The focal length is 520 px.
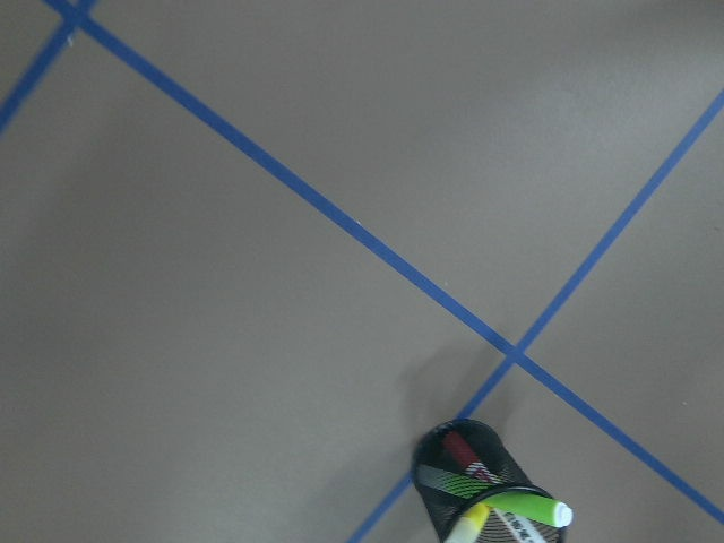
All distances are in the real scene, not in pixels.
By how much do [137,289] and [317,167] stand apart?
157 mm

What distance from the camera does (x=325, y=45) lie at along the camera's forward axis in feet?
1.19

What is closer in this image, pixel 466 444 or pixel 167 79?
pixel 167 79

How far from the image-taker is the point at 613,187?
0.42m

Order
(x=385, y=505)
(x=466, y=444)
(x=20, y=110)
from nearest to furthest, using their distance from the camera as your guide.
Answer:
(x=20, y=110), (x=466, y=444), (x=385, y=505)

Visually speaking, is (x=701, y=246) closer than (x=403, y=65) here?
No

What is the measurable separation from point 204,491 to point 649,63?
19.06 inches

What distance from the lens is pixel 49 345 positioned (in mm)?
378

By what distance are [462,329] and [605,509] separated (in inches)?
9.25

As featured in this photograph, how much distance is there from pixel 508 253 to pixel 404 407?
151mm

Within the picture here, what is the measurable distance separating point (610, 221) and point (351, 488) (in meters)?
0.31

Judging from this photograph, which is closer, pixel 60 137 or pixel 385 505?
pixel 60 137

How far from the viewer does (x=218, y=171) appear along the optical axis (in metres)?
0.37

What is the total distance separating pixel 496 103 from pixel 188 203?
236 mm

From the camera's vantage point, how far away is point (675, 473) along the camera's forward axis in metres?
0.49

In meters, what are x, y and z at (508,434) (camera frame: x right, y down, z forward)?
(0.126, 0.139, 0.453)

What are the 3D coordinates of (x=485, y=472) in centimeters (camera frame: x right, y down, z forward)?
(9.2, 14.7, 39.0)

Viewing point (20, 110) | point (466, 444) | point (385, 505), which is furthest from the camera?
point (385, 505)

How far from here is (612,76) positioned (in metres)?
0.40

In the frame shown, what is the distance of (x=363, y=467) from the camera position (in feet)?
1.44

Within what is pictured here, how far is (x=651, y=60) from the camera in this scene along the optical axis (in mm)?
402

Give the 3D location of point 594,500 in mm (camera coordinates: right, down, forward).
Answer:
(214, 209, 482)

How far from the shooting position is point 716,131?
0.42 m
